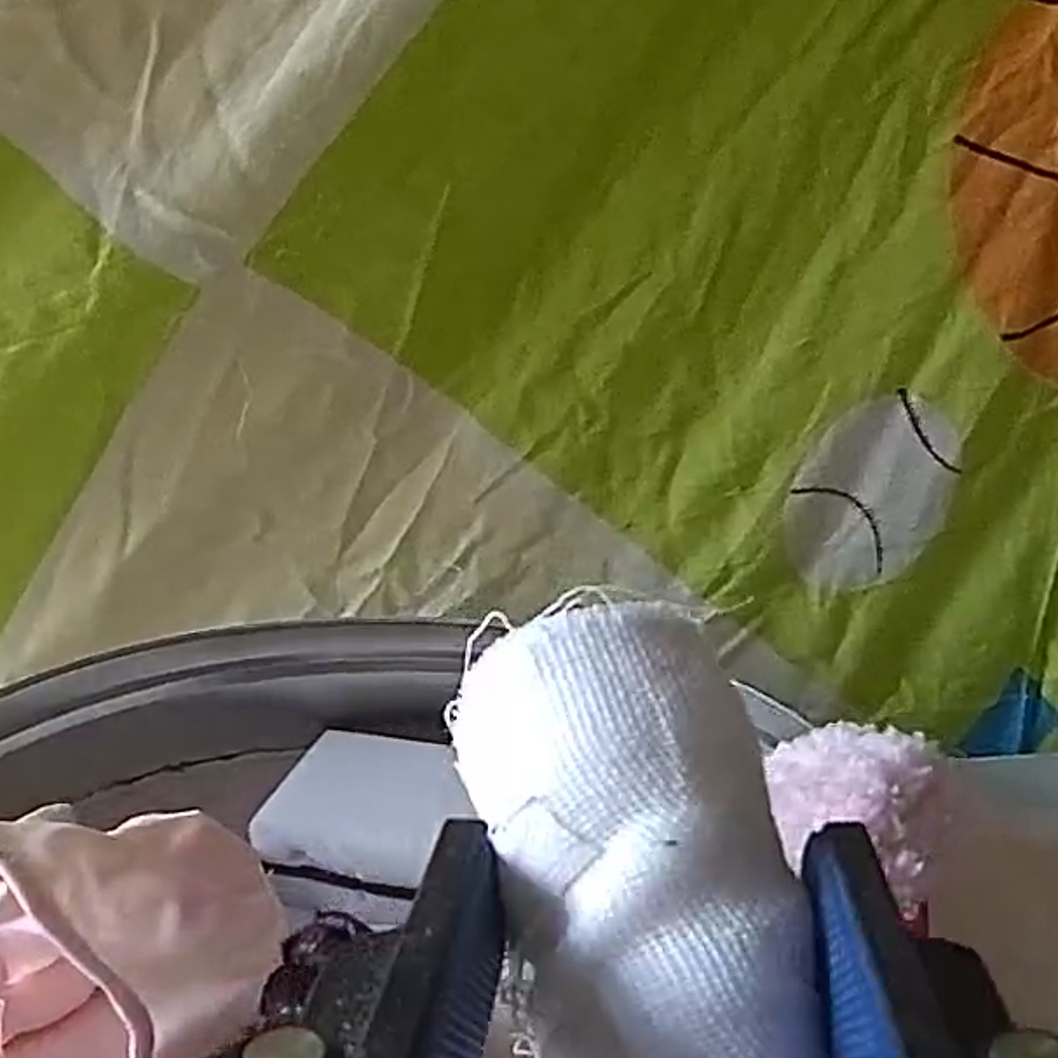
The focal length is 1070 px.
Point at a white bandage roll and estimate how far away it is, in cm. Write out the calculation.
Location: (600, 732)
Edges: (524, 975), (806, 902)
Size in the image = √((806 - 524)² + (975 - 902)²) = 291 px
Physical size ≈ 3.2 cm
Depth = focal length · physical size / size in the image = 1070 · 3.2 / 291 = 11.8 cm
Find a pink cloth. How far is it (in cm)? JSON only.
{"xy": [115, 954], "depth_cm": 17.4}
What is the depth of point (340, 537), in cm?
35.6
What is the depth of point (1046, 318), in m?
0.336
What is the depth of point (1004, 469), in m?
0.355
